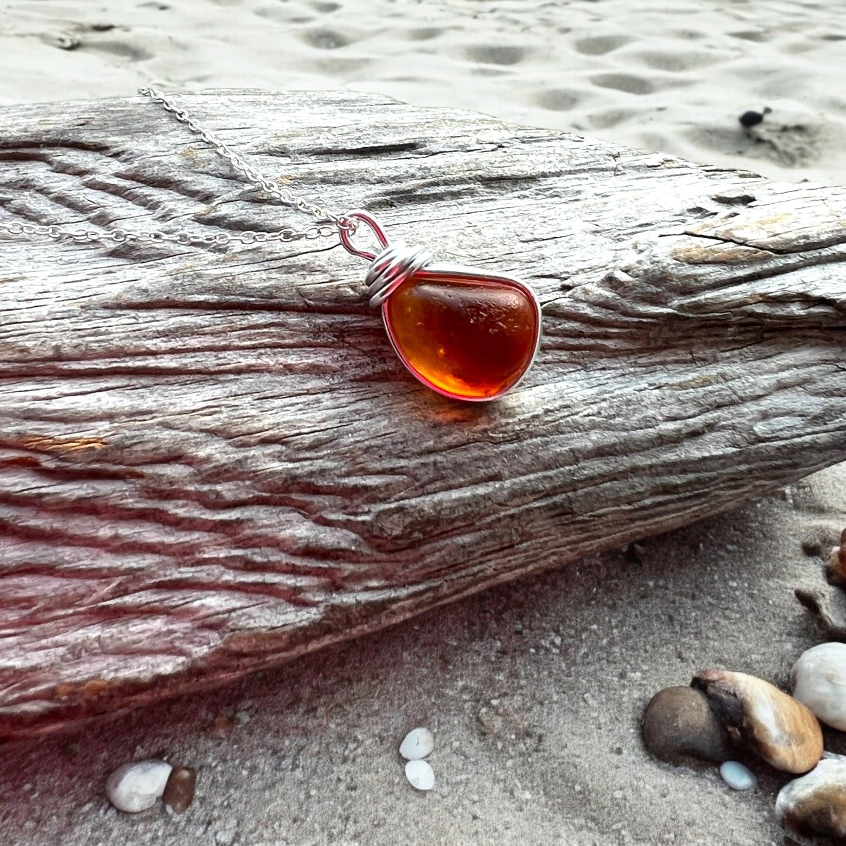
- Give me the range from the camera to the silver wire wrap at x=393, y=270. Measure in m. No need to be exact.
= 0.15
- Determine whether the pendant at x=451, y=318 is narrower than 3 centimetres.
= Yes
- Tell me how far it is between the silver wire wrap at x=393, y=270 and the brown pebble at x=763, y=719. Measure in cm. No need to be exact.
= 7
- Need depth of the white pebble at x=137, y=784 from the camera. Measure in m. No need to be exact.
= 0.14
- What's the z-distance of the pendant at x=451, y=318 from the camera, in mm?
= 153
